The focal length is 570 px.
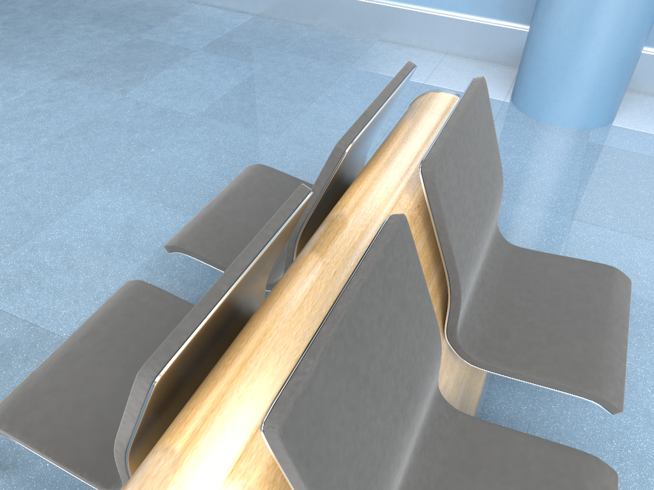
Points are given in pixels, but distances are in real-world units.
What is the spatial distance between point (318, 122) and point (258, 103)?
39 centimetres

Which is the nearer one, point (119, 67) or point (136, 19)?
point (119, 67)

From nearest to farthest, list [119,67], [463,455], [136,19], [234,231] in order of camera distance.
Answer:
1. [463,455]
2. [234,231]
3. [119,67]
4. [136,19]

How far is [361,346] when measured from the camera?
0.87 metres

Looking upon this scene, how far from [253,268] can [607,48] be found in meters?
2.60

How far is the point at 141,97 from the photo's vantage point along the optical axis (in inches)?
126

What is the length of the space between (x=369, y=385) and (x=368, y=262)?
20 centimetres

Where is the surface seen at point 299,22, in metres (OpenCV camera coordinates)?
(-0.20, -1.63, 4.15)

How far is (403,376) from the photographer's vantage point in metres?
1.01

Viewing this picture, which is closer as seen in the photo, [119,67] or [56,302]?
[56,302]

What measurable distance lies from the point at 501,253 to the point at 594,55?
170cm

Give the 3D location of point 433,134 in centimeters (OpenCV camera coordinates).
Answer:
(27, -28, 145)

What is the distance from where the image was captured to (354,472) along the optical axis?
2.79 feet

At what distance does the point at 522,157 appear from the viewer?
2.86 m

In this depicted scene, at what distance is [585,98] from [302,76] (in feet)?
5.32

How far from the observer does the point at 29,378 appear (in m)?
1.32

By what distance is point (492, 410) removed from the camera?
175 cm

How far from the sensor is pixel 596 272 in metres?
1.63

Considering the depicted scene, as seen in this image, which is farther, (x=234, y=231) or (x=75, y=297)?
(x=75, y=297)

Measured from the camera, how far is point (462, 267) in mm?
1297

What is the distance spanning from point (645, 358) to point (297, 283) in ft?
4.84

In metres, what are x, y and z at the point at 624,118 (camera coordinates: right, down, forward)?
(1.69, -0.72, 3.22)

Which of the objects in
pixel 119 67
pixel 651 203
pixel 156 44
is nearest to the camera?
pixel 651 203
